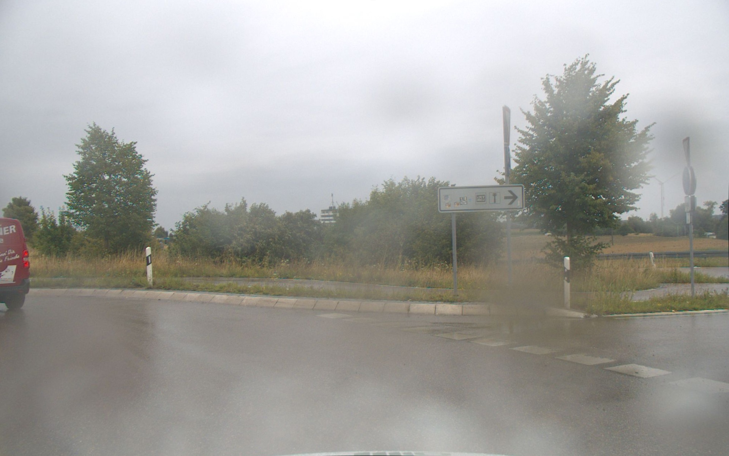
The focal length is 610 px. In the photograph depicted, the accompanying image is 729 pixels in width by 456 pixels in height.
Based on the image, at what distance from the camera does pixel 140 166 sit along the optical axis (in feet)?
92.8

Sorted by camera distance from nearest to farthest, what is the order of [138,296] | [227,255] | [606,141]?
1. [138,296]
2. [606,141]
3. [227,255]

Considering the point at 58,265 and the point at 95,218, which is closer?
the point at 58,265

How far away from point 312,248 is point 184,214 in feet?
20.6

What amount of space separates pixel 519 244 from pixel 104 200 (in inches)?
701

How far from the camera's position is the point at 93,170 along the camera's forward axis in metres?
26.9

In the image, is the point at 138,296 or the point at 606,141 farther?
the point at 606,141

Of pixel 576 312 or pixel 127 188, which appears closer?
pixel 576 312

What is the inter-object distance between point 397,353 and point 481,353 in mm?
1049

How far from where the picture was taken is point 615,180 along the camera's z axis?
58.8ft

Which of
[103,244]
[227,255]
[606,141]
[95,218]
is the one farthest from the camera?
[103,244]

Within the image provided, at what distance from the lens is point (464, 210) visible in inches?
500

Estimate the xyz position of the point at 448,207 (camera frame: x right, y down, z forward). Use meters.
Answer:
(1.62, -0.34, 12.72)

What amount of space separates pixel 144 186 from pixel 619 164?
20.0m

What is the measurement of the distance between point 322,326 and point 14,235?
727cm

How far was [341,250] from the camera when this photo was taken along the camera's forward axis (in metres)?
24.0

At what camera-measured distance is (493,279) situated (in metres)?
16.8

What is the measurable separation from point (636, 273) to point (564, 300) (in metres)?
6.19

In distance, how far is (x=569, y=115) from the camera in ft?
61.1

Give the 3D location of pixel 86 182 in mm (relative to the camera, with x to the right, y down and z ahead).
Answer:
(-12726, -1777, 27501)

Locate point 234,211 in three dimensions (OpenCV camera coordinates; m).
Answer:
(-6.05, -0.57, 27.36)

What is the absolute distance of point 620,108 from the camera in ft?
57.9

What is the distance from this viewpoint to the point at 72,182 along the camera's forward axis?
27.1 meters
